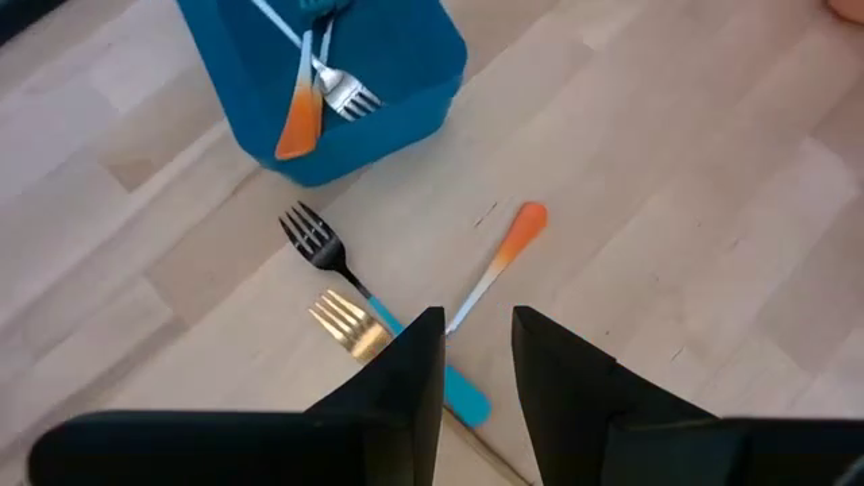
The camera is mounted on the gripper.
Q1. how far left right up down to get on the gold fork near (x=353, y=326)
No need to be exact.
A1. left by 6 cm / down by 8 cm

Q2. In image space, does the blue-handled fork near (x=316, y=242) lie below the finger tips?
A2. no

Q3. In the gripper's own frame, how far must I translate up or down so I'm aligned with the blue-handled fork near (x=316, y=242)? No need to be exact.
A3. down by 3 cm

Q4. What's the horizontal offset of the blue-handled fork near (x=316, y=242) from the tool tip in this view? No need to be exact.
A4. left by 8 cm

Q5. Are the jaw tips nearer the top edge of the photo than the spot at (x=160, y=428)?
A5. yes

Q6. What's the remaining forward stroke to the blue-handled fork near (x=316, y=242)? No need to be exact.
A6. 15 cm

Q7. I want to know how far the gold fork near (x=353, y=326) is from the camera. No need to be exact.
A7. 26 cm

